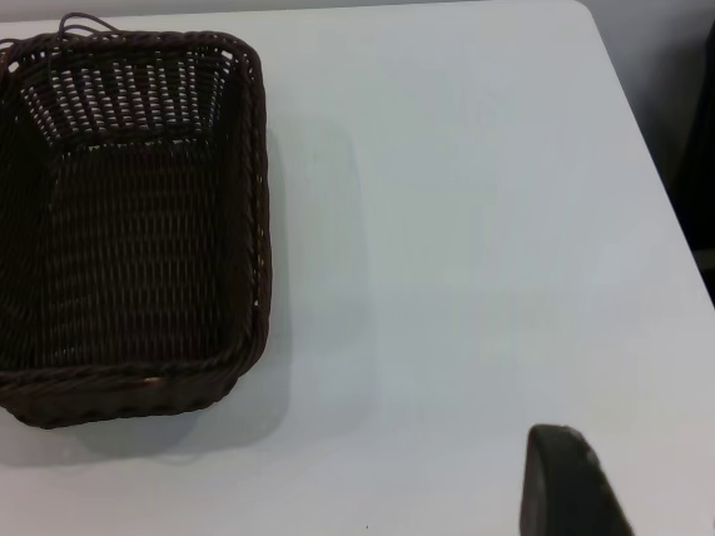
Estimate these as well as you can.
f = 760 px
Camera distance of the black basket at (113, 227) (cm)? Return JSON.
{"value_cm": 58.9}
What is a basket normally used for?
It is normally used for holding, storing or carrying items.
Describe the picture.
An empty dark woven basket sits on the left side of a white table, with part of a dark gripper visible at the bottom right.
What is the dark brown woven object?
It is an empty wicker-style basket.
